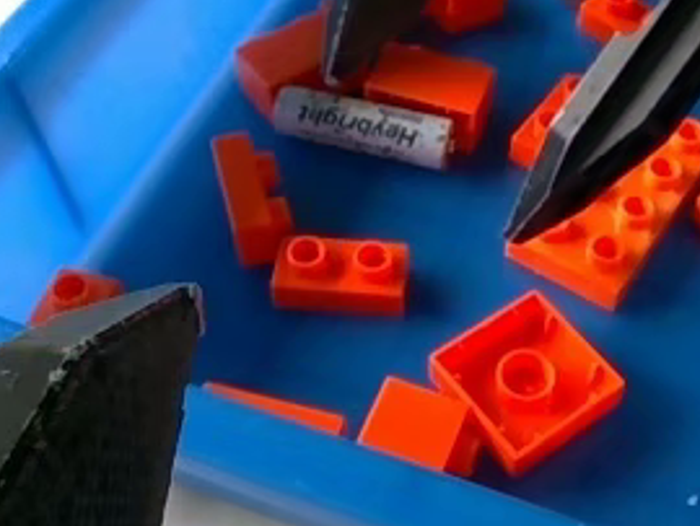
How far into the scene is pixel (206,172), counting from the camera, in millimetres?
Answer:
251 millimetres
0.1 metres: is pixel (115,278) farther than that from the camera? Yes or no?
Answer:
Yes
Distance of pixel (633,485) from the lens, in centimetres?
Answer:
20.2 centimetres
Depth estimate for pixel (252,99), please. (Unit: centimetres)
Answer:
26.1 centimetres
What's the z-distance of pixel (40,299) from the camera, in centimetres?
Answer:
22.1 centimetres
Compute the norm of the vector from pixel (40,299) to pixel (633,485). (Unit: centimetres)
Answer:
12.8 centimetres
